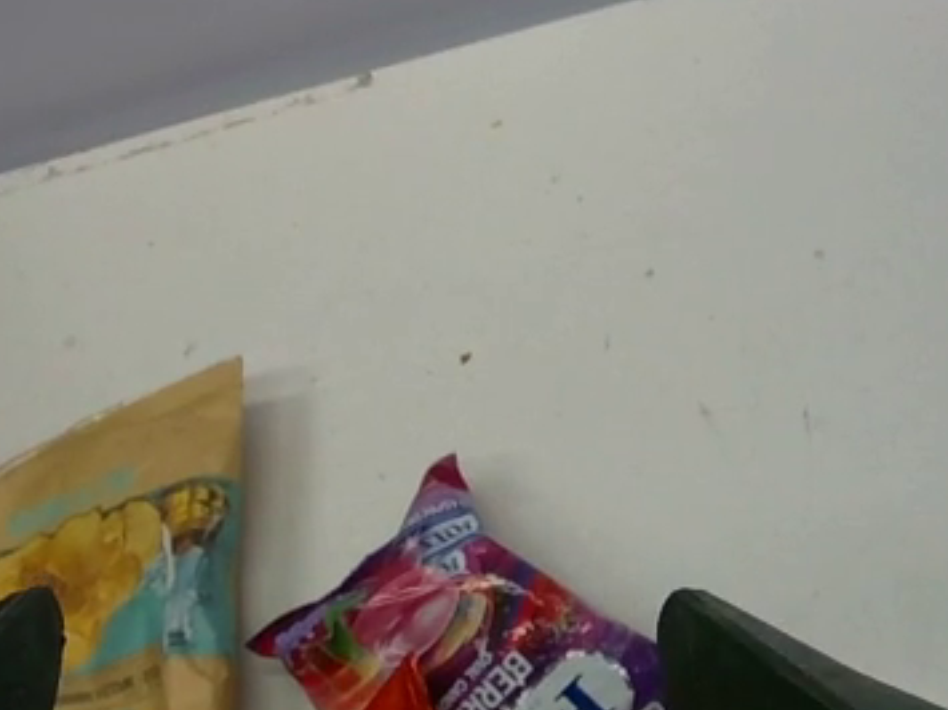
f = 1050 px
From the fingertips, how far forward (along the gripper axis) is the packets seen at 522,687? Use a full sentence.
Moving straight along its axis, the tool tip reaches the level of the packets seen at 522,687 after 4.6 in.
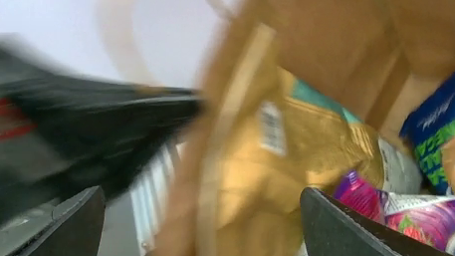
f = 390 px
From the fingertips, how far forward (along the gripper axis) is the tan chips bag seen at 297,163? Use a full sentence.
Moving straight along its axis, the tool tip reaches the level of the tan chips bag seen at 297,163 after 4.0 in.
